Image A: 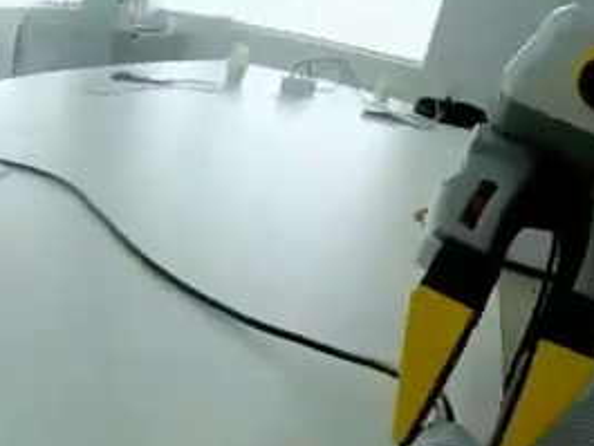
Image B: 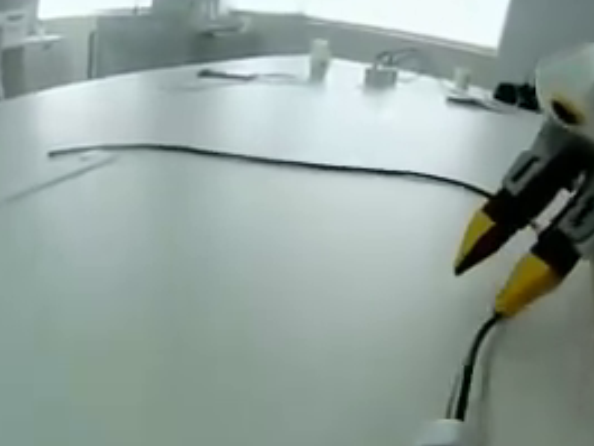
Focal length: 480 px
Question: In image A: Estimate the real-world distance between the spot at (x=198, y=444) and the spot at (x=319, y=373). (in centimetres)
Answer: 9.8

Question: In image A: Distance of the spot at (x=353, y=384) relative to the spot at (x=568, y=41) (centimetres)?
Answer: 23.3

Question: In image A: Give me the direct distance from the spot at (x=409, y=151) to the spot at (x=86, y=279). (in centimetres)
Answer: 77.3

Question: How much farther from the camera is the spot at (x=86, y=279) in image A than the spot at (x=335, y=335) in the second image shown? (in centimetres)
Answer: 4.6

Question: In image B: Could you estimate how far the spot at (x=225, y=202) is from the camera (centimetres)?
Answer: 48.5

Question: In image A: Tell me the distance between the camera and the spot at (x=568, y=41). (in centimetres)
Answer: 13.8

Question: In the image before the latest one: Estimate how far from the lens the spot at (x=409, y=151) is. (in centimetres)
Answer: 97.9

